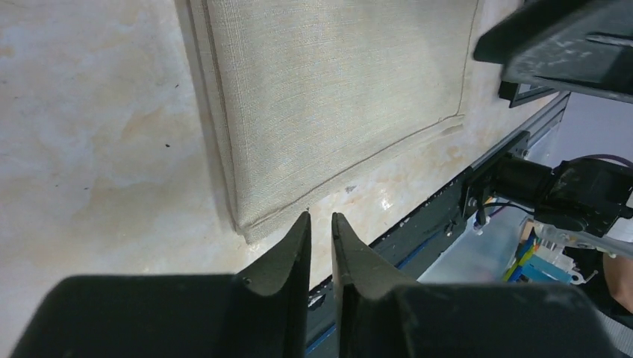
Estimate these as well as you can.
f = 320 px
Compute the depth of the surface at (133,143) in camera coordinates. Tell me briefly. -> In this image, the depth of the surface at (133,143) is roughly 13.8 cm.
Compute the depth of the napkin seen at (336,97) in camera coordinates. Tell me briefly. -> In this image, the depth of the napkin seen at (336,97) is roughly 20.8 cm.
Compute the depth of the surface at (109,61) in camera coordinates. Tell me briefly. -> In this image, the depth of the surface at (109,61) is roughly 12.1 cm.
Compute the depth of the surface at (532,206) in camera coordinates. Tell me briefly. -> In this image, the depth of the surface at (532,206) is roughly 43.1 cm.
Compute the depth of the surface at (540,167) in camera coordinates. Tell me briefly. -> In this image, the depth of the surface at (540,167) is roughly 43.2 cm.
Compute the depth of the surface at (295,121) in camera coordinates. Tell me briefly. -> In this image, the depth of the surface at (295,121) is roughly 19.4 cm.
